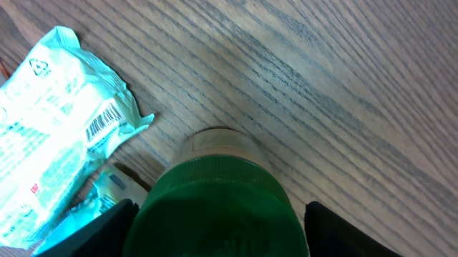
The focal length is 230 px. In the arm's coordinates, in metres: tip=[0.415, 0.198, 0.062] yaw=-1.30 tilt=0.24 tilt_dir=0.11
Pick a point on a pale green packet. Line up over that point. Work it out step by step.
Pale green packet: pixel (70, 117)
Spot straight below the gripper: (226, 212)
Gap right in the image ≈ -0.090 m
Gap up in the image ≈ 0.031 m
Image right, in the arm's axes = (cos(yaw), sin(yaw)) = (cos(-1.30), sin(-1.30)) = (0.267, -0.964)
Image up, in the arm's axes = (-sin(yaw), cos(yaw)) = (0.964, 0.267)
Move = gap right × image right + gap up × image up = -0.090 × (0.267, -0.964) + 0.031 × (0.964, 0.267) = (0.006, 0.095) m
Target = tip + move = (0.415, 0.198) + (0.006, 0.095) = (0.421, 0.293) m
Distance to move = √(0.006² + 0.095²) = 0.095 m
Lined up before moving (within 0.02 m)? 0.095 ≥ 0.02, so no
